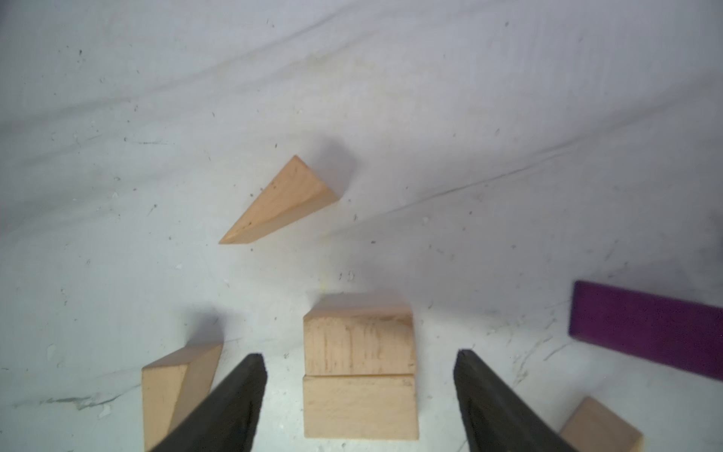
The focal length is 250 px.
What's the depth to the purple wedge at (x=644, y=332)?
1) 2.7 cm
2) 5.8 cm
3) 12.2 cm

3

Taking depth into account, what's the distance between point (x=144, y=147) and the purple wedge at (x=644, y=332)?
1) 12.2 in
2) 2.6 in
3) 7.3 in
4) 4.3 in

1

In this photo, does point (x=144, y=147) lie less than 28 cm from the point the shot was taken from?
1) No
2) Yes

2

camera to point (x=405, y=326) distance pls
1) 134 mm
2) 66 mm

1

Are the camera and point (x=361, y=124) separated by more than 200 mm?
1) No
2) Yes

1

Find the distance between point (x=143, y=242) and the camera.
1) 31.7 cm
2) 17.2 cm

2

